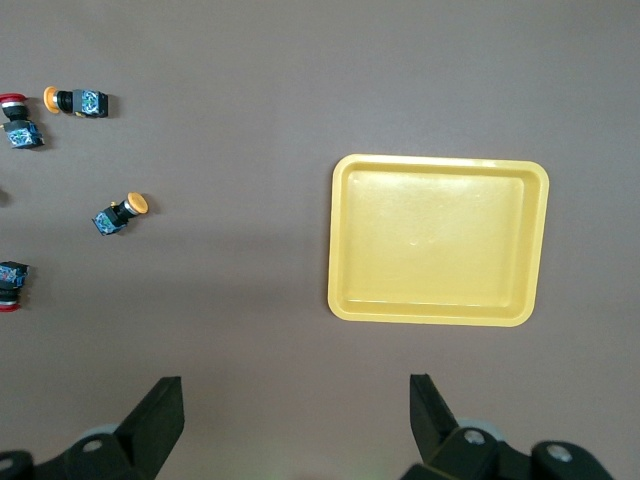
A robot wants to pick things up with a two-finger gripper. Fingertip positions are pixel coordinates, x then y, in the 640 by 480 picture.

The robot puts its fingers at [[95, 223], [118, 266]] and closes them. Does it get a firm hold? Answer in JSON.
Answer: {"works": false, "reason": "slips"}

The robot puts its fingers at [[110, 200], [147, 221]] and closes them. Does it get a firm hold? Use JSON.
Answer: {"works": true}

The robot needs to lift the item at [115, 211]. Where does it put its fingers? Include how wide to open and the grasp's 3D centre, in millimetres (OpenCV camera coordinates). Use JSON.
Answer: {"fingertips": [[115, 198], [135, 228]], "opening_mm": 56, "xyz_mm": [-320, -46, 626]}

